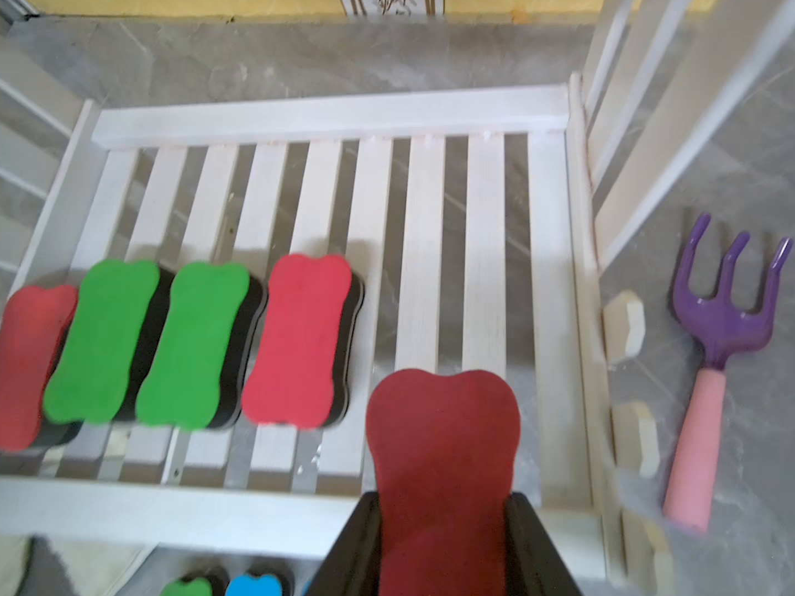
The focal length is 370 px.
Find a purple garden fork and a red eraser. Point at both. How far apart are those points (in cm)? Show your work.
Purple garden fork: pixel (730, 331), depth ≈ 28.2 cm
Red eraser: pixel (295, 391), depth ≈ 15.2 cm
Offset across the image ≈ 27.9 cm
Depth offset = 28.2 - 15.2 = 13.0 cm
Distance = √(offset across the image² + depth offset²) = √(27.9² + 13.0²) = 30.8 cm
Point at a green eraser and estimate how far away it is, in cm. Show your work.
Pixel: (188, 396)
Edge pixels: (161, 337), (245, 357)
Size in pixels = √((245 - 161)² + (357 - 337)²) = 86 px
Physical size ≈ 3.8 cm
Distance from the camera = focal length · physical size / size in pixels = 370 · 3.8 / 86 = 16.3 cm
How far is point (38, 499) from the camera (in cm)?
15.8
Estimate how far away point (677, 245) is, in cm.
31.5
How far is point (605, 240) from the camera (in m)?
0.151
